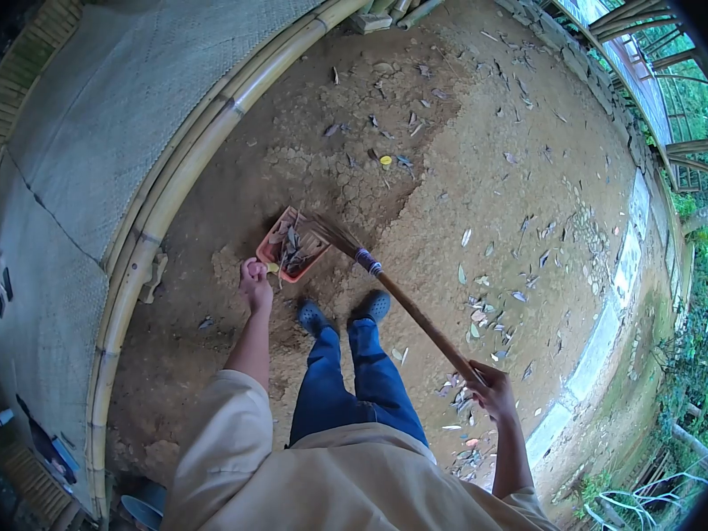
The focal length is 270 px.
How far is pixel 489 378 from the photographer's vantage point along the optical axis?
1.447 ft

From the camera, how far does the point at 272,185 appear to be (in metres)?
1.247

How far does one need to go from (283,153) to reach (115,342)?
3.617 feet

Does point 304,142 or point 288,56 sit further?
point 304,142

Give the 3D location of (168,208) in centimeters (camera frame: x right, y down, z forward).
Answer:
(-50.7, -16.0, 61.3)

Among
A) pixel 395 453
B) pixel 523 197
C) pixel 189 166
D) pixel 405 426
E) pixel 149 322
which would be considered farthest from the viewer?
pixel 523 197

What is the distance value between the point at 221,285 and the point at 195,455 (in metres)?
1.138

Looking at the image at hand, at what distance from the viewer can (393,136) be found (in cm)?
132.5

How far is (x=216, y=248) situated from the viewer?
121.2 cm

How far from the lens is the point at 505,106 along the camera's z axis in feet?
4.545

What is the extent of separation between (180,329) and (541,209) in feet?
7.549

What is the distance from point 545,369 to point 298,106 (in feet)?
7.959

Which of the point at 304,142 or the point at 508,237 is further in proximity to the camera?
the point at 508,237

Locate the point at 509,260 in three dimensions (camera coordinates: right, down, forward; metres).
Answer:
(0.938, -0.032, 1.454)

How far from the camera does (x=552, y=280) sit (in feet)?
4.984

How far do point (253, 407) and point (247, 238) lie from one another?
1050 mm

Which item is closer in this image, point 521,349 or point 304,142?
point 304,142

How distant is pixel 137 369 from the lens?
1.132 m

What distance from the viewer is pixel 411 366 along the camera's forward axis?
140.4 centimetres

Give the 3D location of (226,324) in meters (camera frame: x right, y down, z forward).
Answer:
(-0.653, 0.298, 1.266)

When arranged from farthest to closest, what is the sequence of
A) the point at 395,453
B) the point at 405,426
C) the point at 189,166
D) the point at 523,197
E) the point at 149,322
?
the point at 523,197, the point at 149,322, the point at 189,166, the point at 405,426, the point at 395,453

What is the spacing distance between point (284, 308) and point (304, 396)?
26.33 inches

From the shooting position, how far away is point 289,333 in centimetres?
130.4
